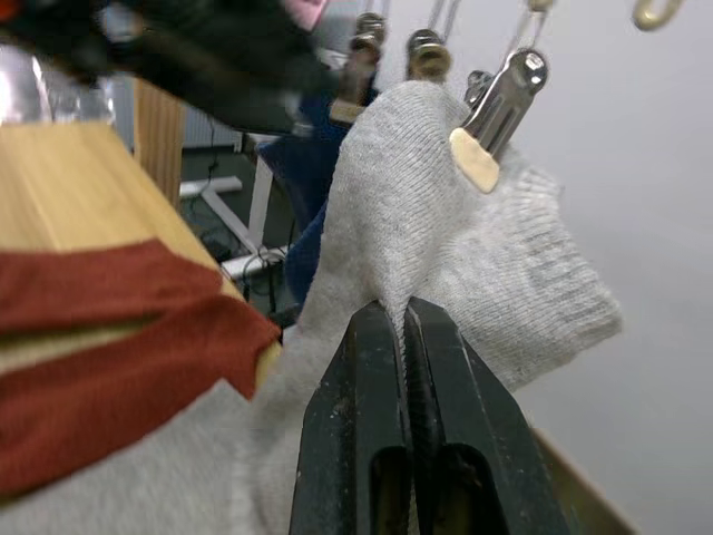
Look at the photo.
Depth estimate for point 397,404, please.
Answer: 6.4cm
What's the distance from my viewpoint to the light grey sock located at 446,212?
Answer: 11.4cm
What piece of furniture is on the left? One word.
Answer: Table
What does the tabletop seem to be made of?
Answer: Light-coloured wood
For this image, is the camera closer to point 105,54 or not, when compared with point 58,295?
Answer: Yep
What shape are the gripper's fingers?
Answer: They are long and taper towards their tips.
